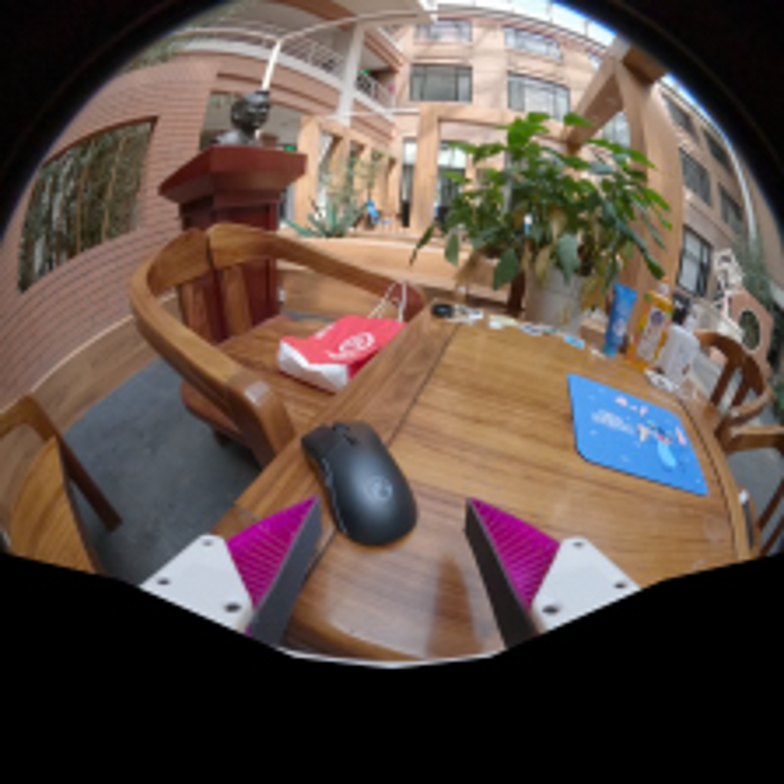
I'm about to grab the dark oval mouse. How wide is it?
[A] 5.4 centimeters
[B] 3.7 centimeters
[A]

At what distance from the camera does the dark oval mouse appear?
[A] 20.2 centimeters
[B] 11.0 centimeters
[A]

